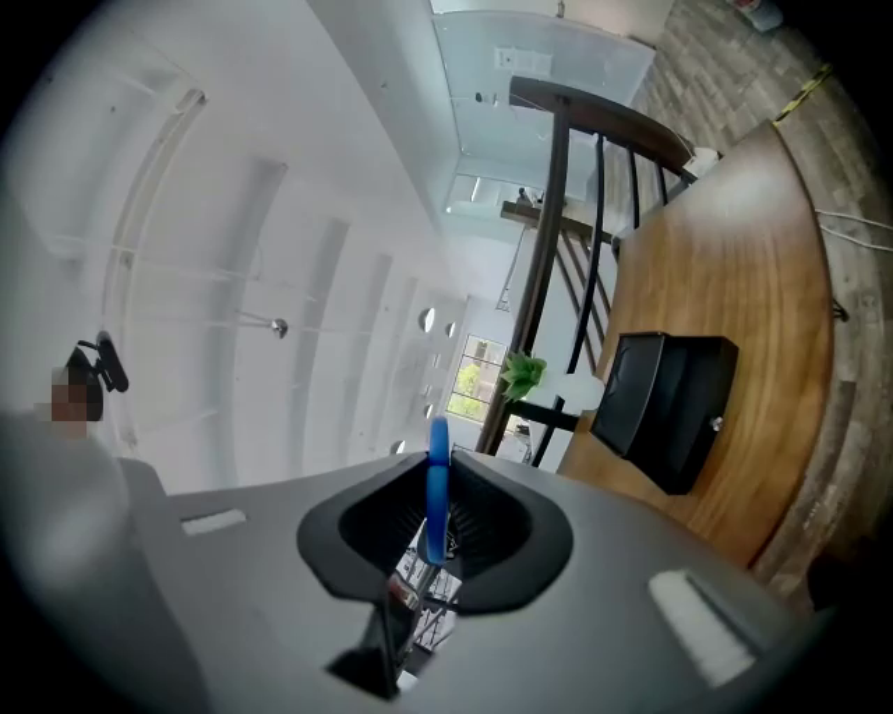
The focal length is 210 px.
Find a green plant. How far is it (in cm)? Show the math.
Location: (522, 373)
Edge pixels: (513, 400), (528, 355)
Size in pixels = sqrt((528 - 513)**2 + (400 - 355)**2) = 47 px
Real size ~ 13.3 cm
Depth = focal length * real size / size in pixels = 210 * 13.3 / 47 = 59.4 cm
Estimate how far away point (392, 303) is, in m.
5.031
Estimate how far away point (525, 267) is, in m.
2.147
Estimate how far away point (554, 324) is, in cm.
208.4
